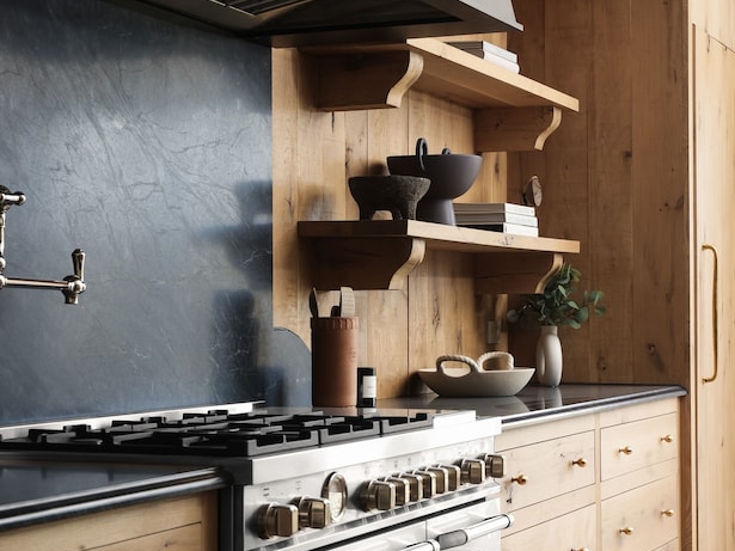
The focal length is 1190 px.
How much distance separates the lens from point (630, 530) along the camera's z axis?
323cm

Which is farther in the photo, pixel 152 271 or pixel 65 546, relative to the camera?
pixel 152 271

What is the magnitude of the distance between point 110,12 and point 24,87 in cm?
29

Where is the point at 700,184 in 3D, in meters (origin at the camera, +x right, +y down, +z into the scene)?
(1.09, -0.30, 3.89)

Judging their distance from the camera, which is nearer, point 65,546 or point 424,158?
point 65,546

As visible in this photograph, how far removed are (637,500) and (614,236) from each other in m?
0.95

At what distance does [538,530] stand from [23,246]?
1.34m

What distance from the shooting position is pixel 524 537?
2639mm

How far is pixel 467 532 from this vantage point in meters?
2.19

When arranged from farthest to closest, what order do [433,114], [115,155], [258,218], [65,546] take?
[433,114]
[258,218]
[115,155]
[65,546]

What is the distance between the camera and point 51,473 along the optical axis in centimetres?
156

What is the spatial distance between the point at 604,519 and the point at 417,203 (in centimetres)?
95

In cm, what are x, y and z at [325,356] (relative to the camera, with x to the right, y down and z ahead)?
(-9, 18, 264)

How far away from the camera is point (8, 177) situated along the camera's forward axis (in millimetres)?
2019

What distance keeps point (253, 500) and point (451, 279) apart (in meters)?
1.99

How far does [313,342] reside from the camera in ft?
8.73

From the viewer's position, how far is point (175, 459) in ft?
5.52

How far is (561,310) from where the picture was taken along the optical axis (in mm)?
3764

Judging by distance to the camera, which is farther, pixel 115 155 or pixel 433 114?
pixel 433 114

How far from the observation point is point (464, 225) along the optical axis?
325 cm

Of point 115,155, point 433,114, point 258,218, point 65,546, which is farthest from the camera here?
point 433,114

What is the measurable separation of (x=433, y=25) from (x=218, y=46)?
0.48 m

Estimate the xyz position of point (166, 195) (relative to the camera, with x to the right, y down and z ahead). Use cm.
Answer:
(-40, -16, 240)
